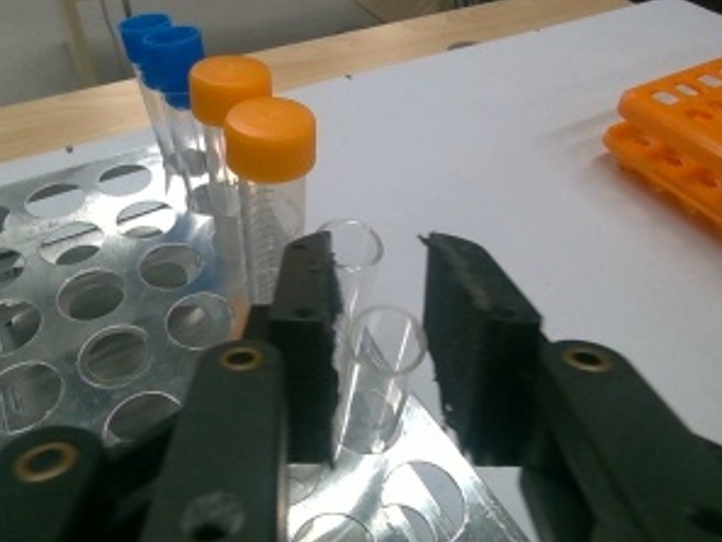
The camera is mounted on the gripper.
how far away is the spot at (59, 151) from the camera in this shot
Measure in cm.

30 centimetres or so.

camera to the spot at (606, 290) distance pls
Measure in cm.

Around 27 centimetres.

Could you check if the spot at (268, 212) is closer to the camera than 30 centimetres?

Yes

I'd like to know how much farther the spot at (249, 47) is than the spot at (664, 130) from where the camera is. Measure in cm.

156 centimetres, approximately.

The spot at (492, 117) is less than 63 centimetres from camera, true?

Yes

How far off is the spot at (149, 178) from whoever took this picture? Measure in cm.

Looks like 18 centimetres.

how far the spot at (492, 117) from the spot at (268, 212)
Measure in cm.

It comes to 30 centimetres.

